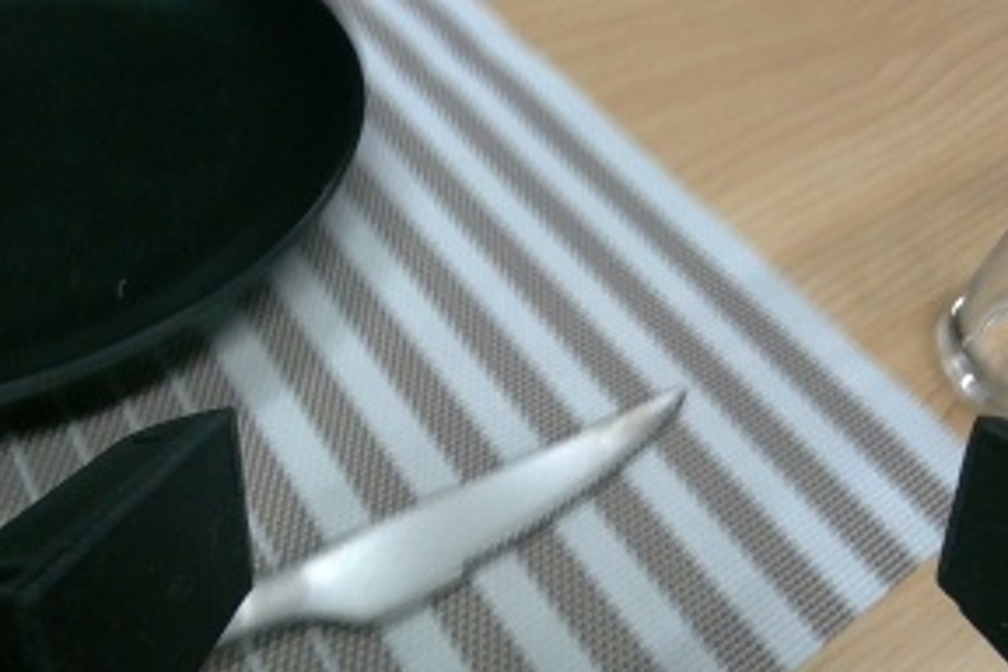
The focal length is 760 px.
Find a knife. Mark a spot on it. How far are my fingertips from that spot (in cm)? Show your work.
Where the fingertips would meet: at (590, 471), depth: about 11.4 cm
Knife: at (463, 526), depth: about 17.4 cm
Ahead = object depth - fingertip depth = 17.4 - 11.4 = 6.0 cm
Right of the fingertips: about -2.4 cm
Down from the fingertips: about 1.7 cm
Total distance = sqrt(ahead^2 + right^2 + down^2) = sqrt(6.0^2 + (-2.4)^2 + 1.7^2) = 6.7 cm
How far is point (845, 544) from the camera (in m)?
0.183
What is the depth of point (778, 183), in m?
0.252
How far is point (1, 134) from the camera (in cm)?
22.6
